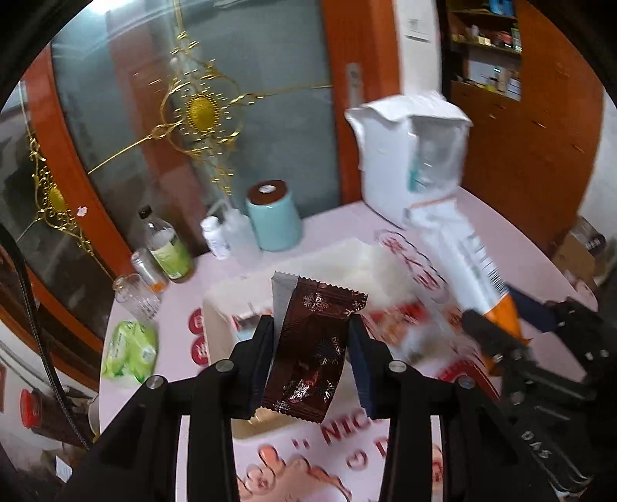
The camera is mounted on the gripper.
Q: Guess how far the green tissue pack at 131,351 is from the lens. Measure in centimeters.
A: 34.5 cm
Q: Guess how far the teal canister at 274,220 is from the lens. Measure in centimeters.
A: 48.0 cm
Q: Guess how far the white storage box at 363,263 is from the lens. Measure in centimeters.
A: 45.2 cm
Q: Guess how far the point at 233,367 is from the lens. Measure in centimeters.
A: 7.3 cm
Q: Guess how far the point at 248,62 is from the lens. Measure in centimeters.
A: 34.5 cm
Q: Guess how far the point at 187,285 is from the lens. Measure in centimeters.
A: 50.3 cm
